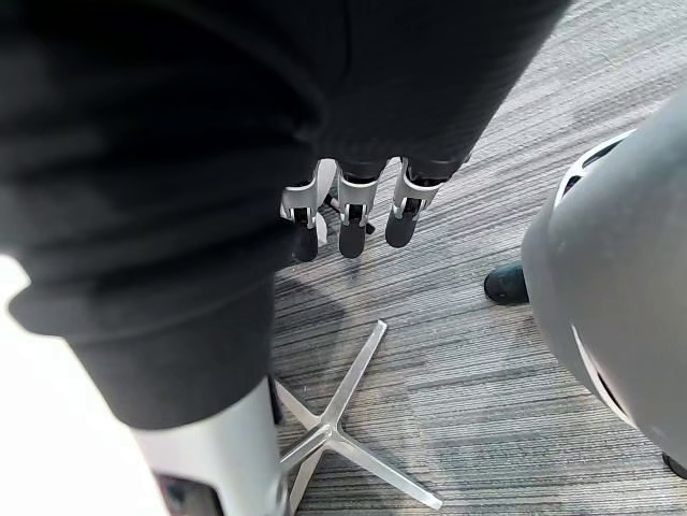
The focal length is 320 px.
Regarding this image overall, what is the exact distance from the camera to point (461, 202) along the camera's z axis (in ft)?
1.969

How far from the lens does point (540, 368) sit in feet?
1.744

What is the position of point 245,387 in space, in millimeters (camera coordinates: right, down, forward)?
(-17, 22, 63)

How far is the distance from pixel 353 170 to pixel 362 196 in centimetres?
2.2

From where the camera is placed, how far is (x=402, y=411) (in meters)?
0.636

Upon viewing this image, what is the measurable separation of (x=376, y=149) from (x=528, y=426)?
628 mm

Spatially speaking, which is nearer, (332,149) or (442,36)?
(442,36)

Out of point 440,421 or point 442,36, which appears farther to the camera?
point 440,421

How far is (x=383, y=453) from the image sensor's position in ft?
2.136

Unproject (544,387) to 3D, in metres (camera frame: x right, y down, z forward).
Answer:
(0.343, 0.188, 0.529)

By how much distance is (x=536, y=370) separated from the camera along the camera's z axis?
534 mm

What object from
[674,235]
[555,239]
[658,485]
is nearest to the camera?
[674,235]

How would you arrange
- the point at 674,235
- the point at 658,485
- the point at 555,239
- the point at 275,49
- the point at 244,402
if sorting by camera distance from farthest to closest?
the point at 658,485 → the point at 555,239 → the point at 674,235 → the point at 244,402 → the point at 275,49

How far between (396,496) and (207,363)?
729 mm

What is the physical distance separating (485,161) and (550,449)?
49.5 cm

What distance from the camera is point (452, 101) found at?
61 millimetres

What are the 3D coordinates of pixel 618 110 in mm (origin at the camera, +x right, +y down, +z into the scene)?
(450, -255, 506)

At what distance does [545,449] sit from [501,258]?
31.8 centimetres

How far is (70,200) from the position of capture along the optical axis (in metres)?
0.040

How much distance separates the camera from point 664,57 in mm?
481

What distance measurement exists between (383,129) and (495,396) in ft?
2.018

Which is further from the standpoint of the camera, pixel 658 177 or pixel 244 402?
pixel 658 177

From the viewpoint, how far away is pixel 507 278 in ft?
1.771
